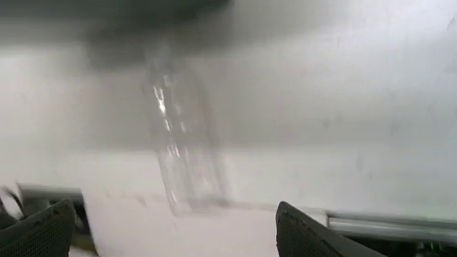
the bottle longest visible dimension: 22.4 cm.
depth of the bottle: 46.2 cm.
